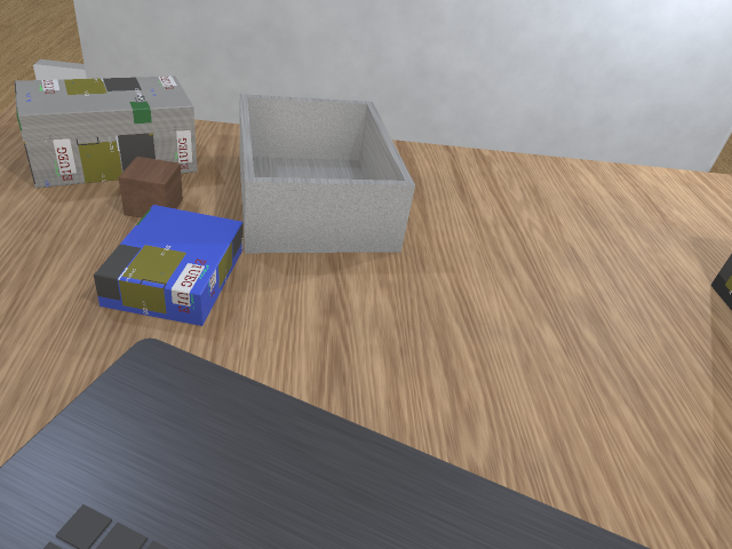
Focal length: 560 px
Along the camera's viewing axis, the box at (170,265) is 37.0 centimeters out.
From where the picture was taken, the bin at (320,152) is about 56.7 centimeters away.
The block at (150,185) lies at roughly 43.6 centimeters from the camera.
